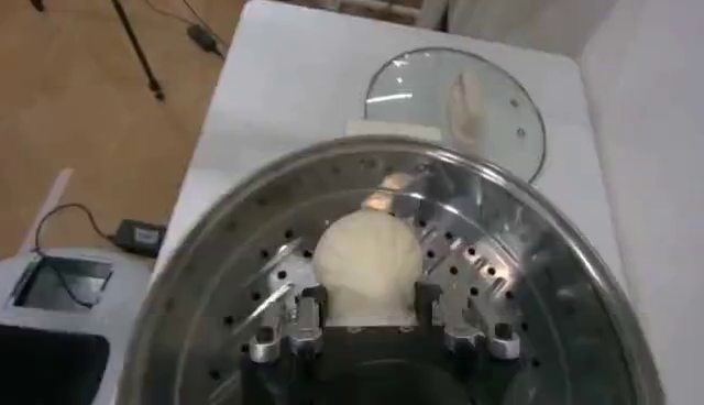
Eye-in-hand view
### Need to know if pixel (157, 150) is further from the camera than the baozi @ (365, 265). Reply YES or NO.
YES

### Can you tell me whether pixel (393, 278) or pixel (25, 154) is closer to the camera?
pixel (393, 278)

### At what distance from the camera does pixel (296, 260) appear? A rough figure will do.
28cm

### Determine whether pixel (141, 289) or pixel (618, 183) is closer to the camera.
pixel (618, 183)

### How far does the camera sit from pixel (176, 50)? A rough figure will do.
148cm

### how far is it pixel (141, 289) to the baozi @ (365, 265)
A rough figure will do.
86cm

